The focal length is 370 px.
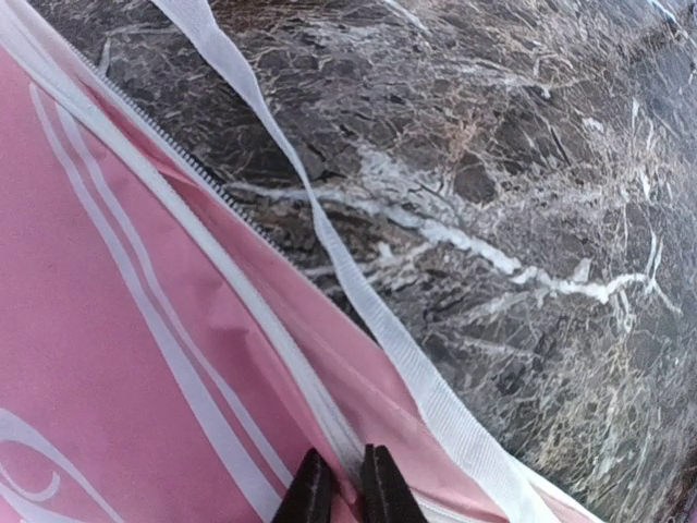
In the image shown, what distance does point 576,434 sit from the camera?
0.394 feet

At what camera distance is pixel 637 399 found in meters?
0.132

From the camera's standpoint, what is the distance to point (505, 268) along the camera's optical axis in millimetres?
113

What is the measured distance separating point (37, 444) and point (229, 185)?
0.091m

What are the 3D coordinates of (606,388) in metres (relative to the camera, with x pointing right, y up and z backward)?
(0.114, -0.053, -0.125)

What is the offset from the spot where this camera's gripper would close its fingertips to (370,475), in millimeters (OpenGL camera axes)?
(4, 8, 20)

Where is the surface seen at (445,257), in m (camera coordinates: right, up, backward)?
(0.032, 0.002, -0.108)

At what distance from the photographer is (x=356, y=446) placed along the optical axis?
8.8cm

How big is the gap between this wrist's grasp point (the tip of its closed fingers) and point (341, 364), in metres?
0.028

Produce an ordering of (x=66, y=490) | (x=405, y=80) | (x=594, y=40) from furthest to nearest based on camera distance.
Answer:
(x=594, y=40) > (x=405, y=80) > (x=66, y=490)

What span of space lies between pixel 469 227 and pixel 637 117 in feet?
0.456

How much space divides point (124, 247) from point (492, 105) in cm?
12.5

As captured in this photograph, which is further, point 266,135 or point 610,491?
point 610,491

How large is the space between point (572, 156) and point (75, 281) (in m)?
0.174

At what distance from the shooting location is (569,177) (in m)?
0.124

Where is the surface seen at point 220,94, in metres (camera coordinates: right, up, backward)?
(-0.033, 0.047, -0.094)

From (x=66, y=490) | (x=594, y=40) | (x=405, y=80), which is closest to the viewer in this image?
(x=66, y=490)

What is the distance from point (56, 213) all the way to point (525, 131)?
0.153m

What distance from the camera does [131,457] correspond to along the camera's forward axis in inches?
3.08

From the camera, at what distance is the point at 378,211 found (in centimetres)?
10.4

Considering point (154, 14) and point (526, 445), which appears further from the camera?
point (526, 445)

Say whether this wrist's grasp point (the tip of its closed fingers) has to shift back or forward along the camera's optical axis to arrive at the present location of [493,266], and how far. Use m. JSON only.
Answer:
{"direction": "forward", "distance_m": 0.020}

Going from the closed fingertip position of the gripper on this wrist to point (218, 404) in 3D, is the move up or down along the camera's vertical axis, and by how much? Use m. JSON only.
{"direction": "up", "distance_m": 0.018}

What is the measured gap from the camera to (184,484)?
0.267 feet

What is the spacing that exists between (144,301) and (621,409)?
0.192 meters

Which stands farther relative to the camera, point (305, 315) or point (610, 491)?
point (610, 491)

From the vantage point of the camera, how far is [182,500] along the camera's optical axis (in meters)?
0.081
